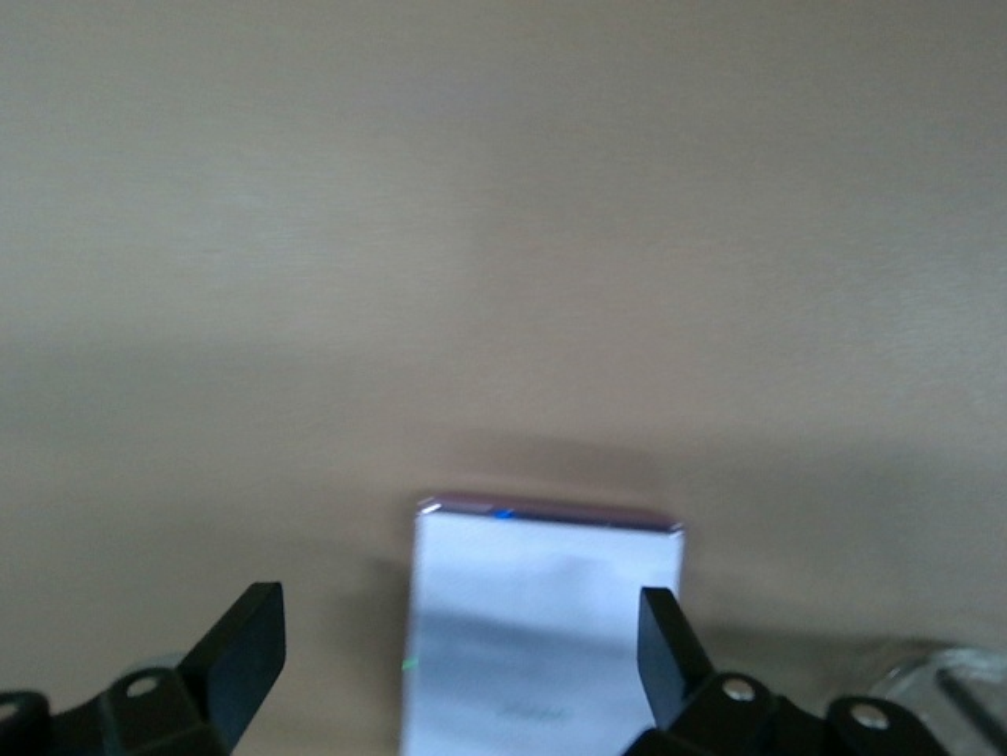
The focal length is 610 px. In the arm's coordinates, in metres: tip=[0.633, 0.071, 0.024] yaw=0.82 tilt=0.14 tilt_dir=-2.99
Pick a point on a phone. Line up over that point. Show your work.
Phone: pixel (520, 665)
Going straight down, the gripper lands at: (475, 584)
Offset right in the picture ≈ 0.013 m
Offset up in the picture ≈ -0.024 m
Picture right, in the arm's axes = (cos(yaw), sin(yaw)) = (cos(0.82), sin(0.82)) = (0.682, 0.731)
Picture up, in the arm's axes = (-sin(yaw), cos(yaw)) = (-0.731, 0.682)
Move = offset right × picture right + offset up × picture up = 0.013 × (0.682, 0.731) + (-0.024) × (-0.731, 0.682) = (0.026, -0.007) m
Target = tip + move = (0.633, 0.071) + (0.026, -0.007) = (0.659, 0.064) m
Distance to move = √(0.026² + (-0.007)²) = 0.027 m
Lined up before the move (within 0.02 m)? 0.027 ≥ 0.02, so no
